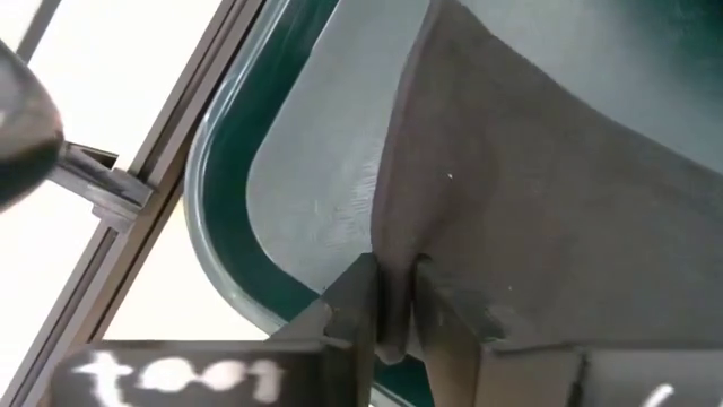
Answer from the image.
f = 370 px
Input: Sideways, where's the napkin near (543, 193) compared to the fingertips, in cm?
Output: right: 6.4 centimeters
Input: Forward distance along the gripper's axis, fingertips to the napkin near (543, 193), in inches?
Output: 1.9 inches
